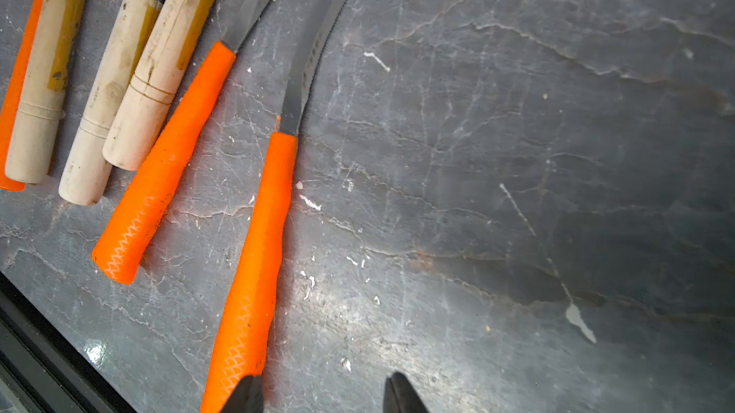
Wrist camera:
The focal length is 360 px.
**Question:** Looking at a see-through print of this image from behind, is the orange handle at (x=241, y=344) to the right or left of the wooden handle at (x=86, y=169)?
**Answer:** left

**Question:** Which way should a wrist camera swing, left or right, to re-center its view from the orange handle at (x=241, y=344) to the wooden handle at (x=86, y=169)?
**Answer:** left

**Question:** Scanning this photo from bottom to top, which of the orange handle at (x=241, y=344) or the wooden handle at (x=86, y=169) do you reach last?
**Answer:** the wooden handle

